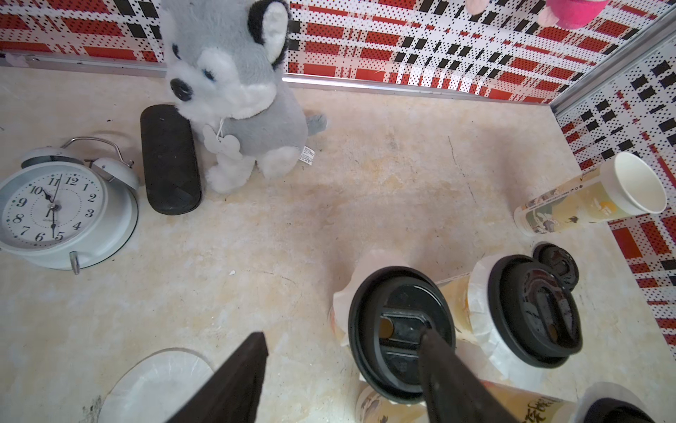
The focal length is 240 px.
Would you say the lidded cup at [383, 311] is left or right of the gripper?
Right!

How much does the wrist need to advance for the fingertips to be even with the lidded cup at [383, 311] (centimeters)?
5.9 cm along the approach axis.

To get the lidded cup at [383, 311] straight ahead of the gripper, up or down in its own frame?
Move the gripper down.

